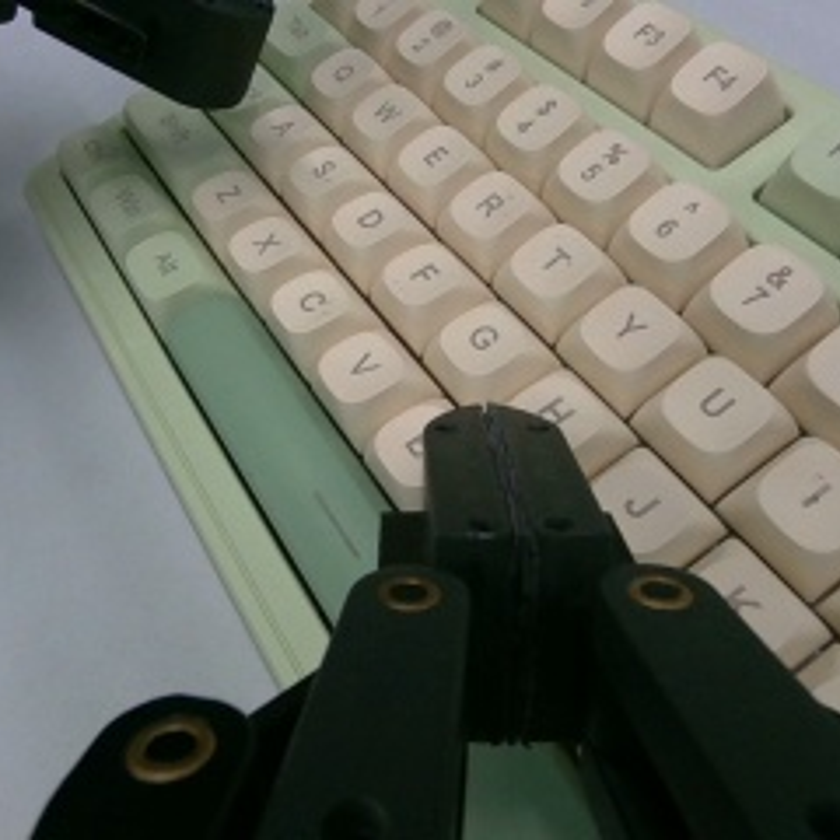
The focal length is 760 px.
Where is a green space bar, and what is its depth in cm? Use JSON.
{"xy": [299, 463], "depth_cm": 12.6}
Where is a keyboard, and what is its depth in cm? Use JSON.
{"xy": [526, 201], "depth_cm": 14.1}
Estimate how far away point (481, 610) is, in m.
0.07
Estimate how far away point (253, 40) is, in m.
0.14
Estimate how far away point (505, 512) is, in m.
0.07
